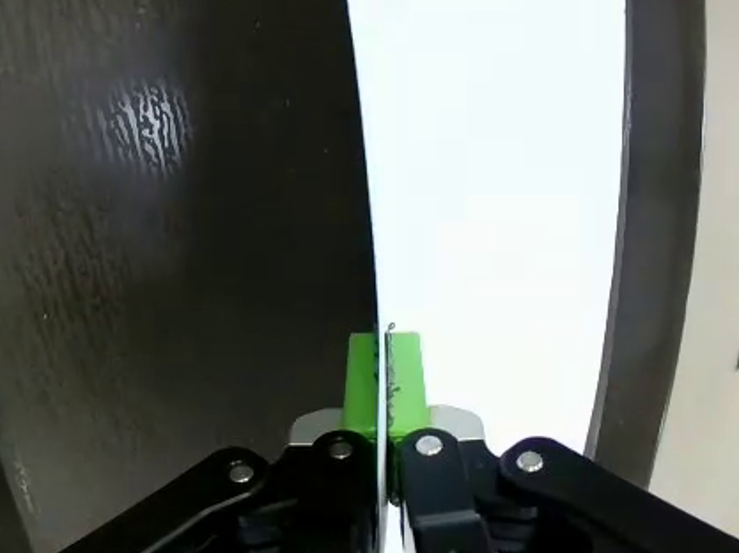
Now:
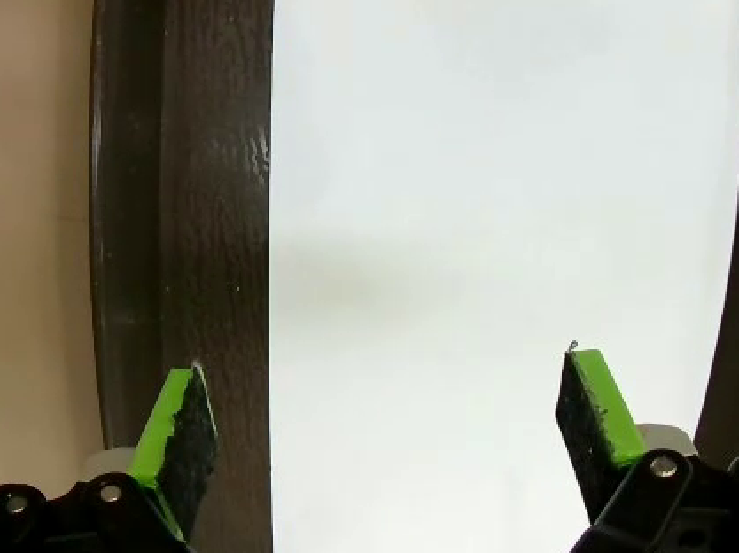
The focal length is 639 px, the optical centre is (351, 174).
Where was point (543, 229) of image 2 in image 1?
[396, 203]
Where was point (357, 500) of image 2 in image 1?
hidden
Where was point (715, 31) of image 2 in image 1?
out of view
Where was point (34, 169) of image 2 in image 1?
out of view
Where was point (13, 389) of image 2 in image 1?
out of view
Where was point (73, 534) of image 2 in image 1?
on the gripper
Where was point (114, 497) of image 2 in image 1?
on the gripper
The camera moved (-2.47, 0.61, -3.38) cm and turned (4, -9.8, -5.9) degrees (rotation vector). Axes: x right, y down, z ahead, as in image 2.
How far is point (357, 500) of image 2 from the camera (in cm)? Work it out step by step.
Same point in image 1: hidden, so can't triangulate
Depth by eye ~ 23.0 cm
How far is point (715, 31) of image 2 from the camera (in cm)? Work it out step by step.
Same point in image 1: out of view, so can't triangulate
Depth by eye ~ 24.4 cm
